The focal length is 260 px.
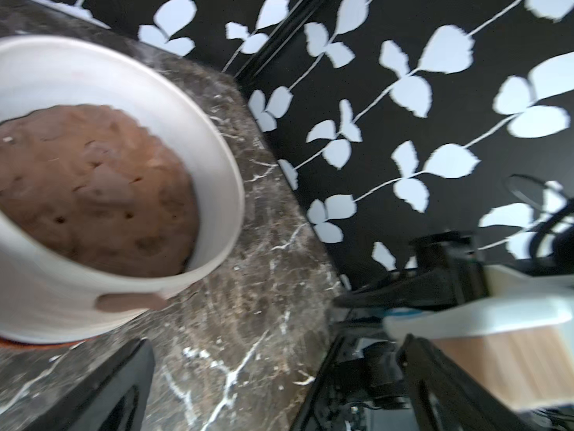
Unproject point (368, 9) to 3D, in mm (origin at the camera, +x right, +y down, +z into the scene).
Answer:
(209, -498, 661)

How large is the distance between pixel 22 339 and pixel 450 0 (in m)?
0.878

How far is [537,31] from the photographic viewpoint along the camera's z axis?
533 millimetres

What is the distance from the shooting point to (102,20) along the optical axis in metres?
0.456

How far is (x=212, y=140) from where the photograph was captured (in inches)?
11.16

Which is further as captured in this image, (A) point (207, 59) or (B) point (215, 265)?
(A) point (207, 59)

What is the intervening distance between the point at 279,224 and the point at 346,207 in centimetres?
26.1

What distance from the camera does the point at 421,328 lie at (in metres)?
0.151

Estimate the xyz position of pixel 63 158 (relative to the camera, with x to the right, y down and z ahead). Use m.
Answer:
(-0.186, -0.044, 0.208)

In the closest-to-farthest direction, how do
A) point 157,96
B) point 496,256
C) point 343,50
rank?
1. point 157,96
2. point 496,256
3. point 343,50

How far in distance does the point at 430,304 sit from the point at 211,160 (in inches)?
9.41

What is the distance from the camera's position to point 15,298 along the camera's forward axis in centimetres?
14.7

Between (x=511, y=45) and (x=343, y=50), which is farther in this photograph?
(x=343, y=50)

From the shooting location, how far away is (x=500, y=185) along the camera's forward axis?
2.014 ft

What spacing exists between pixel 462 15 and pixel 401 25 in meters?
0.126

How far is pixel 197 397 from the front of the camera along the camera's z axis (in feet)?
1.058

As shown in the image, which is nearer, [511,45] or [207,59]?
[511,45]

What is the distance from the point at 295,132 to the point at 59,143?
0.672m

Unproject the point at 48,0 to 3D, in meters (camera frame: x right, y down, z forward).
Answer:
(-0.383, -0.322, 0.389)

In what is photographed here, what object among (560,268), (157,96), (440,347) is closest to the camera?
(440,347)

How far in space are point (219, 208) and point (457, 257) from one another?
21.4 cm

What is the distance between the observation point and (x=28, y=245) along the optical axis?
12.2cm

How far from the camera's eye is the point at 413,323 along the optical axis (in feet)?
0.513
